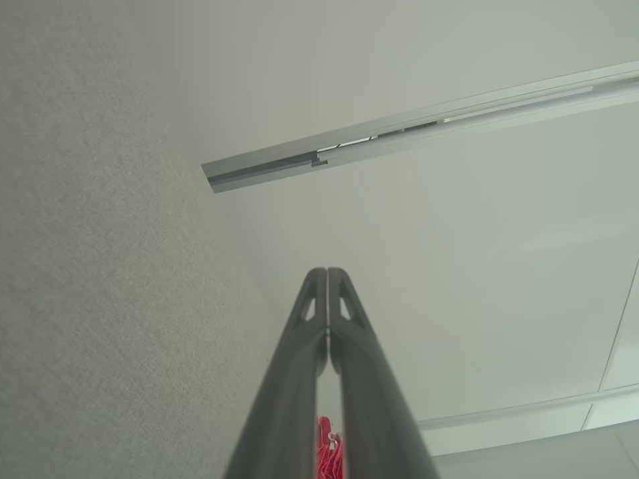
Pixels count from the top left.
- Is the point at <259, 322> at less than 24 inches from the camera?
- Yes
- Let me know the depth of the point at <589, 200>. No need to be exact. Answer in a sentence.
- In camera coordinates, the point at <589, 200> has a depth of 64 centimeters.
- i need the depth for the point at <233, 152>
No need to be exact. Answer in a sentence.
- The camera is separated from the point at <233, 152> by 63 centimeters.
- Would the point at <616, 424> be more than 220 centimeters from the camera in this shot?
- No
